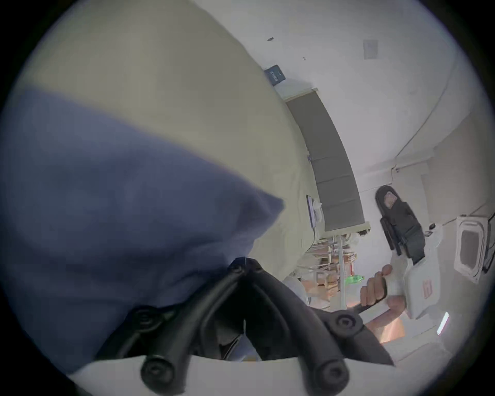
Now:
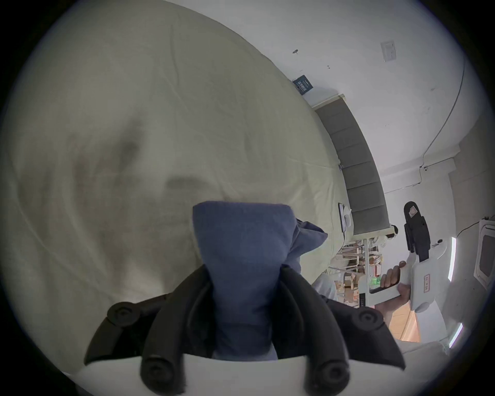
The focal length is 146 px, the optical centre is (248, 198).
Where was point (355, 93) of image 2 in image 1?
[330, 89]
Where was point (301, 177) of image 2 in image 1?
[253, 148]
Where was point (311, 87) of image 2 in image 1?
[283, 78]
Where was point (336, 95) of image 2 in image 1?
[310, 89]
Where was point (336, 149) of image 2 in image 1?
[306, 142]
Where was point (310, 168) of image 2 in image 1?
[270, 145]
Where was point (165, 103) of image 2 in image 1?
out of view
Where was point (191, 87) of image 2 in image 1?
out of view
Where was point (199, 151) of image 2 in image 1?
[83, 79]
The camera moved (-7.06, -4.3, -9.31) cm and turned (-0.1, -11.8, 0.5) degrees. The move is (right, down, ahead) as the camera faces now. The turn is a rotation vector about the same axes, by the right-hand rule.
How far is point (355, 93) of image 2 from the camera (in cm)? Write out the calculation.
In image 1: (330, 89)
Lens distortion: too large to triangulate
Depth: about 90.1 cm
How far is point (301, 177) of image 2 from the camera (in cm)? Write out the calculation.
In image 1: (253, 148)
Lens distortion: small
Without the rotation = (253, 148) rotated by (0.1, 11.8, -0.5) degrees = (283, 146)
Shift in y = 146 - 177 = -31 px
Pixels from centre = 146 - 198 = -52 px
Depth = (focal length * move down - pixels from centre * move ahead) / shift = (146 * (-4.3) - (-52) * (-9.31)) / (-31) = (-627.8 - 484.12) / (-31) = -1111.92 / (-31) = 35.9 cm
